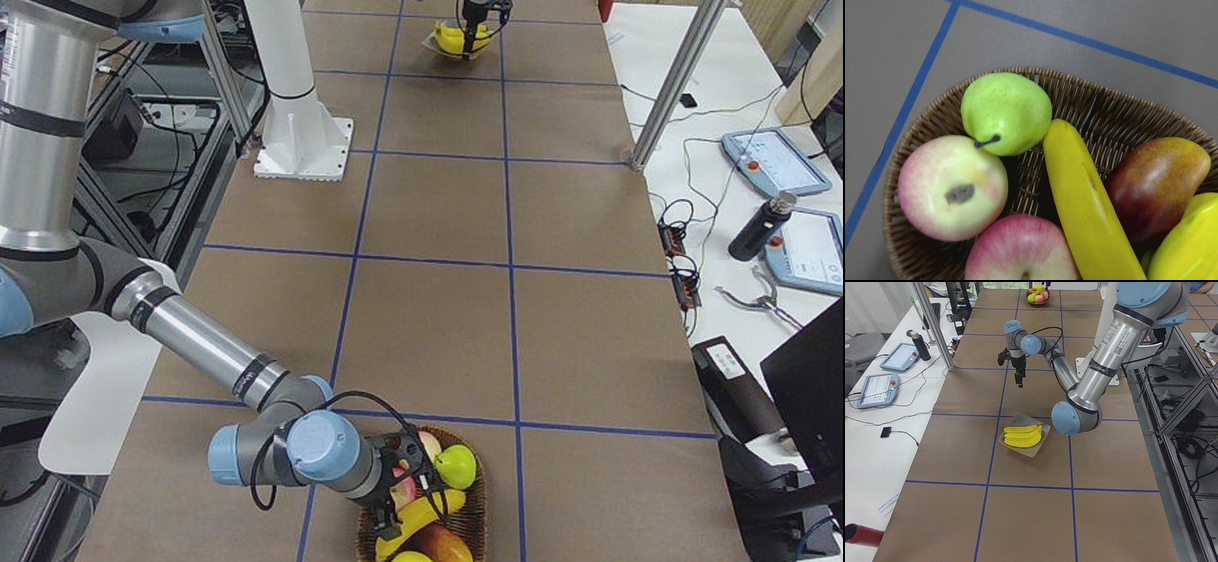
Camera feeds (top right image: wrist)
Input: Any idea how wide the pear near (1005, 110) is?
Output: I'd say 7.4 cm.
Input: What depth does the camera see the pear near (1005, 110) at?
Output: I'd estimate 19.6 cm.
